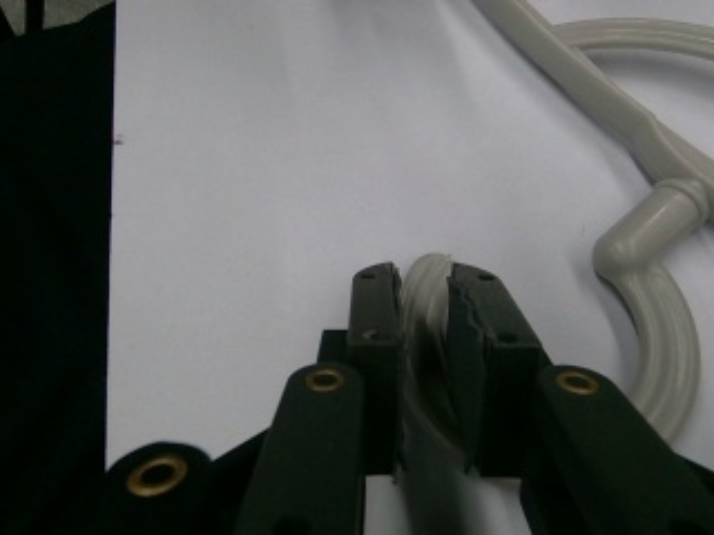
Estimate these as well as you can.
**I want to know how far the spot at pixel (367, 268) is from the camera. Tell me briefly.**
9.8 centimeters or so.

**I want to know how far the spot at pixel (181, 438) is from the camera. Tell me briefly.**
9.7 centimeters or so.

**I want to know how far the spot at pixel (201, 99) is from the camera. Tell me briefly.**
14.5 centimeters or so.

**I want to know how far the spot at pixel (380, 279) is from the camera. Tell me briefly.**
9.1 centimeters or so.

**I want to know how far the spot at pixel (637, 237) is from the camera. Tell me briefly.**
10.7 centimeters or so.

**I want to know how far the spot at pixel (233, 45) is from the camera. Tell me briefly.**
15.3 centimeters or so.

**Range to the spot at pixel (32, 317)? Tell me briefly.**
Maybe 16.7 centimeters.

